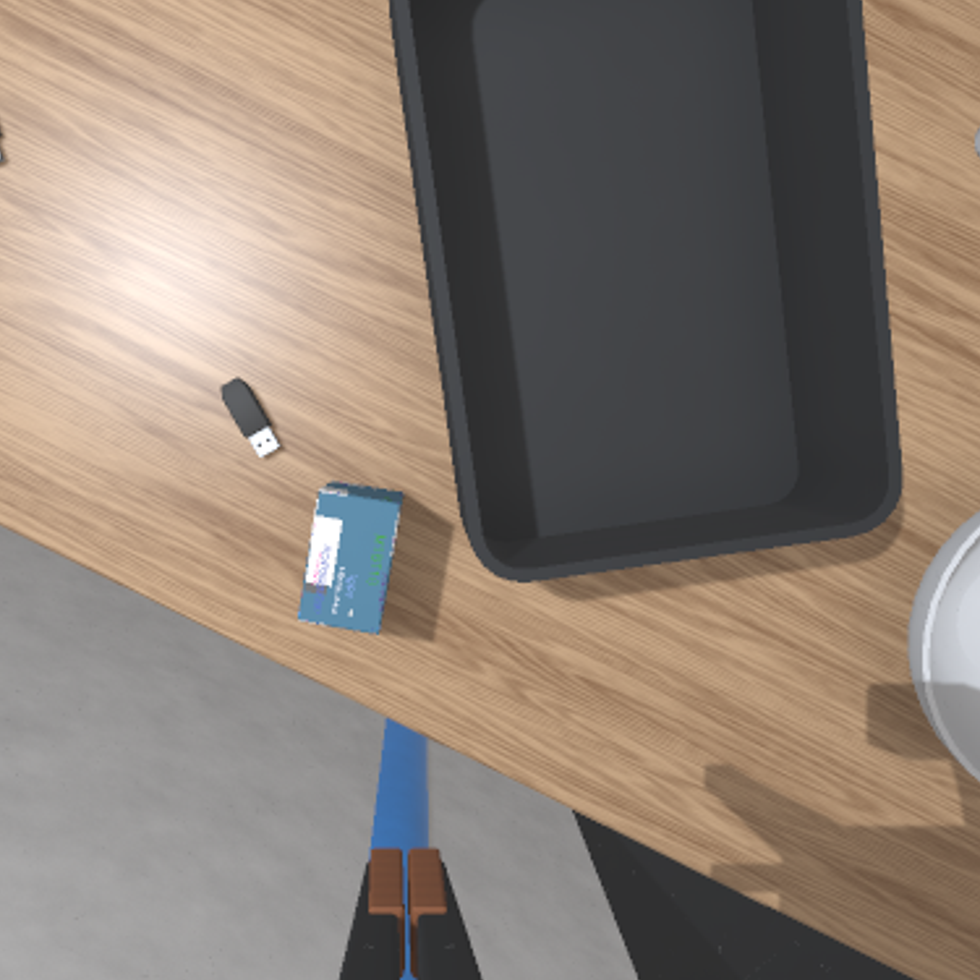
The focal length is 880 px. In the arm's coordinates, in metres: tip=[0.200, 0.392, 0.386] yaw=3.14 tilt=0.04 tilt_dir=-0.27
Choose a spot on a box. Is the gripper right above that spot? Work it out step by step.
Box: pixel (351, 557)
Going straight down, the gripper lands at: (416, 560)
Error right in the picture: about -0.029 m
Error up in the picture: about 0.011 m
Picture right, in the arm's axes = (cos(yaw), sin(yaw)) = (cos(3.14), sin(3.14)) = (-1.000, 0.002)
Picture up, in the arm's axes = (-sin(yaw), cos(yaw)) = (-0.002, -1.000)
Move = error right * picture right + error up * picture up = -0.029 * (-1.000, 0.002) + 0.011 * (-0.002, -1.000) = (0.029, -0.011) m
Target = tip + move = (0.200, 0.392) + (0.029, -0.011) = (0.229, 0.381) m
Length of the move = sqrt(0.029^2 + (-0.011)^2) = 0.031 m
Lined up (within 0.02 m)? 0.031 >= 0.02, so no
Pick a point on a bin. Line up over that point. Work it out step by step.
Bin: pixel (646, 223)
Going straight down, the gripper lands at: (416, 560)
Error right in the picture: about 0.113 m
Error up in the picture: about 0.169 m
Picture right, in the arm's axes = (cos(yaw), sin(yaw)) = (cos(3.14), sin(3.14)) = (-1.000, 0.002)
Picture up, in the arm's axes = (-sin(yaw), cos(yaw)) = (-0.002, -1.000)
Move = error right * picture right + error up * picture up = 0.113 * (-1.000, 0.002) + 0.169 * (-0.002, -1.000) = (-0.113, -0.169) m
Target = tip + move = (0.200, 0.392) + (-0.113, -0.169) = (0.087, 0.223) m
Length of the move = sqrt((-0.113)^2 + (-0.169)^2) = 0.203 m
Lined up before the move (within 0.02 m)? 0.203 >= 0.02, so no
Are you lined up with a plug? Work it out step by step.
Plug: pixel (249, 416)
Going straight down, the gripper lands at: (416, 560)
Error right in the picture: about -0.085 m
Error up in the picture: about 0.074 m
Picture right, in the arm's axes = (cos(yaw), sin(yaw)) = (cos(3.14), sin(3.14)) = (-1.000, 0.002)
Picture up, in the arm's axes = (-sin(yaw), cos(yaw)) = (-0.002, -1.000)
Move = error right * picture right + error up * picture up = -0.085 * (-1.000, 0.002) + 0.074 * (-0.002, -1.000) = (0.085, -0.074) m
Target = tip + move = (0.200, 0.392) + (0.085, -0.074) = (0.285, 0.318) m
Length of the move = sqrt(0.085^2 + (-0.074)^2) = 0.113 m
Lined up (within 0.02 m)? 0.113 >= 0.02, so no
